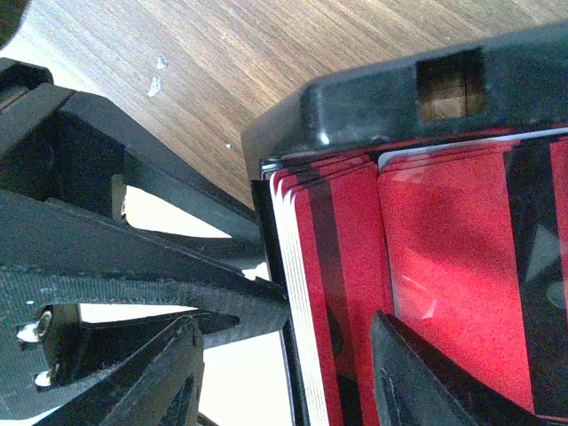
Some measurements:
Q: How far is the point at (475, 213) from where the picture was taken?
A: ~10.2 centimetres
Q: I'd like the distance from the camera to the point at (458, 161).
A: ~10.1 centimetres
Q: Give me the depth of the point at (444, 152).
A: ~10.2 centimetres
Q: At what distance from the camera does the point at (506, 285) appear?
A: ~10.2 centimetres
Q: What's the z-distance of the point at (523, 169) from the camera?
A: ~9.4 centimetres
